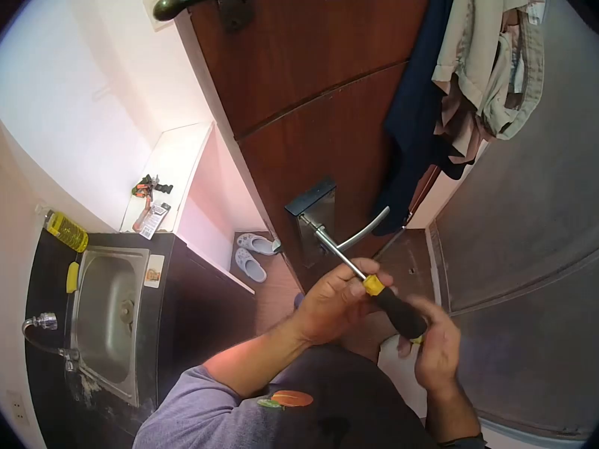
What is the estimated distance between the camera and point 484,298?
753 millimetres

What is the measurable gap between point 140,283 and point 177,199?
0.25 meters

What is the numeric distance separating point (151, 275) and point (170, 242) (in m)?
0.10

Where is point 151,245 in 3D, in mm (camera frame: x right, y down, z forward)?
(-385, 52, 512)

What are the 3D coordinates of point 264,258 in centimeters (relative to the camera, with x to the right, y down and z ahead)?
(-21.8, 21.2, 140.4)

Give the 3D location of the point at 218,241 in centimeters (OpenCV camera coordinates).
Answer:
(-43.9, 9.0, 119.3)

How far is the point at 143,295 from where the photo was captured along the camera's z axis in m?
0.46

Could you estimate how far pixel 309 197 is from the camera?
29.0 centimetres

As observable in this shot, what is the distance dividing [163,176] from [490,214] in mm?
1257

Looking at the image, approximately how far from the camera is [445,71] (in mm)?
206

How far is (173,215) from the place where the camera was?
546 mm

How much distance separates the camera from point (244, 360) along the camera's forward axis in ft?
0.92

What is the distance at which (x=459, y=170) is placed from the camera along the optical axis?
588 millimetres

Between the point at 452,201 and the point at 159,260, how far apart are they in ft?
4.25

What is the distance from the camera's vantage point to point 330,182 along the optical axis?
29.7 cm

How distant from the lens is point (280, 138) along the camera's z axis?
19.8 centimetres
